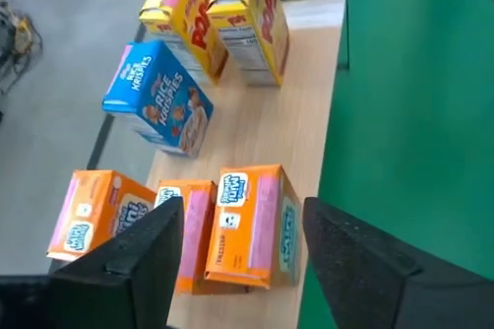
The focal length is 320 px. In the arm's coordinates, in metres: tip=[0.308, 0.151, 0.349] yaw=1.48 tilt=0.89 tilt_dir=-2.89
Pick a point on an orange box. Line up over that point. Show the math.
Orange box: at (255, 238)
Where the gripper would land: (332, 286)
Error right in the picture ≈ -0.020 m
Error up in the picture ≈ 0.007 m
Picture right, in the arm's axes = (cos(yaw), sin(yaw)) = (cos(1.48), sin(1.48)) = (0.091, 0.996)
Picture up, in the arm's axes = (-sin(yaw), cos(yaw)) = (-0.996, 0.091)
Move = error right · picture right + error up · picture up = -0.020 · (0.091, 0.996) + 0.007 · (-0.996, 0.091) = (-0.009, -0.019) m
Target = tip + move = (0.308, 0.151) + (-0.009, -0.019) = (0.299, 0.132) m
Length of the move = √((-0.009)² + (-0.019)²) = 0.021 m
Lined up to begin with (within 0.02 m)? 0.021 ≥ 0.02, so no
